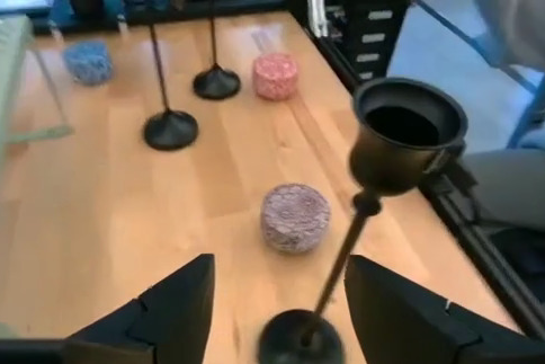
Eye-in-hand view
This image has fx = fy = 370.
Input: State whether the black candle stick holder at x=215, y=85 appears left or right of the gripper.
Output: left
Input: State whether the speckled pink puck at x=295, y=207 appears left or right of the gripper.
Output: right
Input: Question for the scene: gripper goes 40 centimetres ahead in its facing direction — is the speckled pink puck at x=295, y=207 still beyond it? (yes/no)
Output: no
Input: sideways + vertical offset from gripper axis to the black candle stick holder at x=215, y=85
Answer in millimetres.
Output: left: 53 millimetres, up: 41 millimetres
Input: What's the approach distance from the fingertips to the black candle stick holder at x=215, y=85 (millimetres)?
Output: 434 millimetres
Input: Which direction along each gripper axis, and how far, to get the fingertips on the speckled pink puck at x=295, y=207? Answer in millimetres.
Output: right: 35 millimetres, down: 60 millimetres, forward: 219 millimetres
